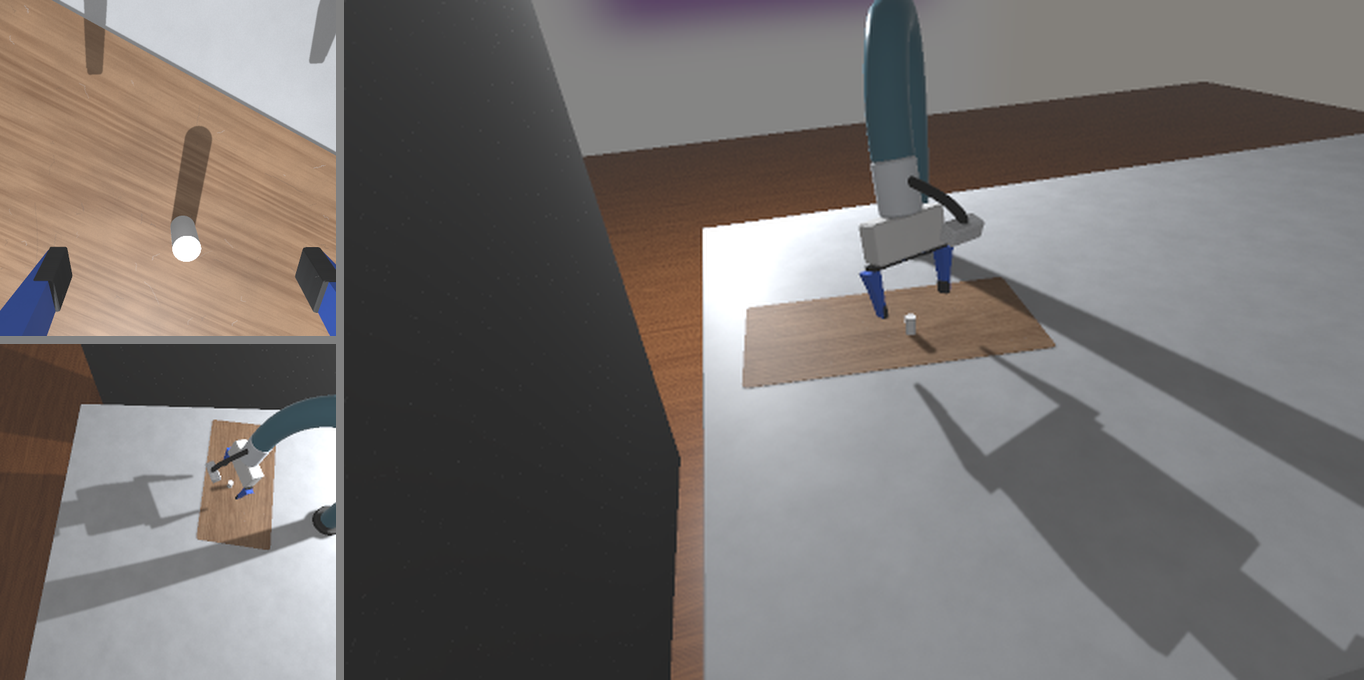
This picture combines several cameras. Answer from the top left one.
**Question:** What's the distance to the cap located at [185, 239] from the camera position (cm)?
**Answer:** 15.5cm

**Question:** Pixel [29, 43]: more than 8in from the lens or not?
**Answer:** no

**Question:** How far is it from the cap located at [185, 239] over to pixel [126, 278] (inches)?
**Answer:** 2.5in

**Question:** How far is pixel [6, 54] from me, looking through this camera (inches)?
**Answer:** 6.1in

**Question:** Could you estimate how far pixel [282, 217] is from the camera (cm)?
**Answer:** 18.4cm

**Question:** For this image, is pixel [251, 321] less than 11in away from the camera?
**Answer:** yes

